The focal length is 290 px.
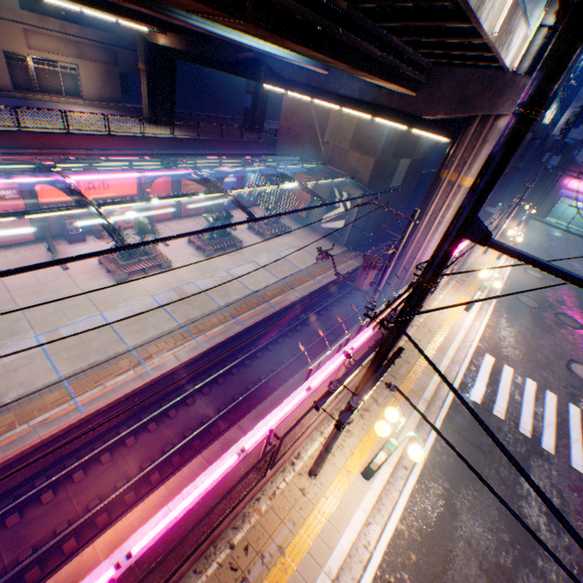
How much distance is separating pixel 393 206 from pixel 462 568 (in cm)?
3613

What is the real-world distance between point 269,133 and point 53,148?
30771 millimetres

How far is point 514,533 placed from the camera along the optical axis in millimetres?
6816

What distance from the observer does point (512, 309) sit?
15922mm

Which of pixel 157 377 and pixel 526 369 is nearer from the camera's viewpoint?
pixel 526 369

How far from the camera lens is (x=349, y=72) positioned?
12.0 meters

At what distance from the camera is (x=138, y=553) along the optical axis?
15.9 ft

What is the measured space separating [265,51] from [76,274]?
17.2 meters

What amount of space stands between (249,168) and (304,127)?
11491mm

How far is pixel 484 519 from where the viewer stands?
6910 millimetres

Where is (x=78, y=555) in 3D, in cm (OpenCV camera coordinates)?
(-661, 819, 905)

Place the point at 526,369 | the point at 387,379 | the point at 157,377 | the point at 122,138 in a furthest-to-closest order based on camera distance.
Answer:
the point at 122,138 > the point at 157,377 > the point at 526,369 > the point at 387,379

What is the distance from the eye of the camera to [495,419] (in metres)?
9.44

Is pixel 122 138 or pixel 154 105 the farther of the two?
pixel 154 105

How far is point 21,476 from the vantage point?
1112cm

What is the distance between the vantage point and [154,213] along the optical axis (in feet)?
85.6

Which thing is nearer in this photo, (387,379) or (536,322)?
(387,379)

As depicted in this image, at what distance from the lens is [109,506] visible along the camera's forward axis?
11109mm

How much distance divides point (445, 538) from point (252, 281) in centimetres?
1872

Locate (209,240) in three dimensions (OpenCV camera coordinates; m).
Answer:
(-6.94, -4.38, 24.83)

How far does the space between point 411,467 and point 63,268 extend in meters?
22.5

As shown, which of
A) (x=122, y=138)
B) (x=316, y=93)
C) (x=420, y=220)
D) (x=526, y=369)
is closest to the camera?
(x=526, y=369)

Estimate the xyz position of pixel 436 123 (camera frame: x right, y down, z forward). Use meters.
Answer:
(7.67, -8.87, 15.38)
